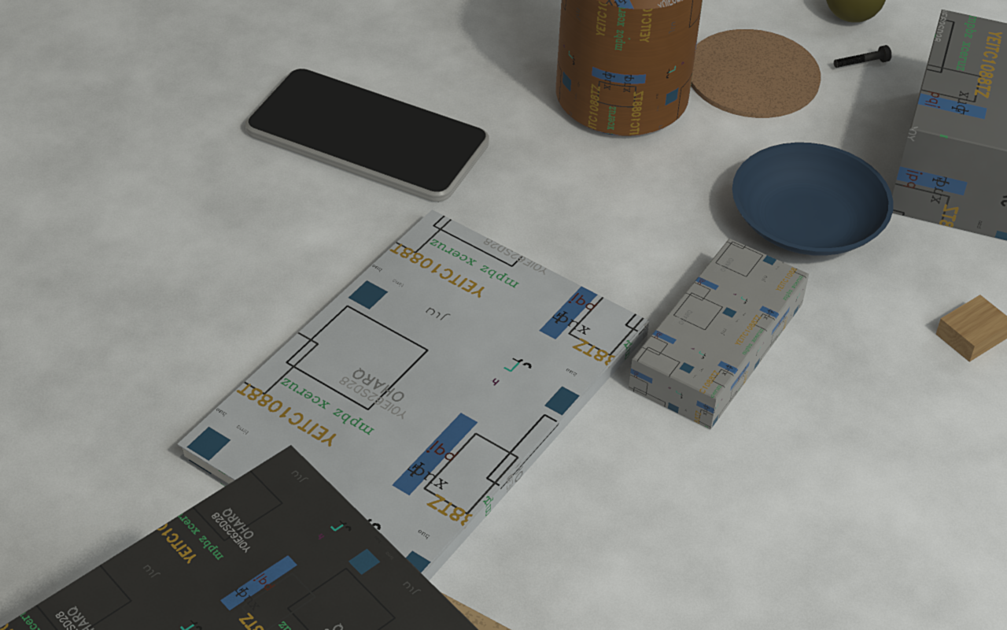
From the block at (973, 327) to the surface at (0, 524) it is 55.2 cm.
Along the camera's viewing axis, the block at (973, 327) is 99.0 cm out.
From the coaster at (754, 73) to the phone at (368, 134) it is 26.8 cm.
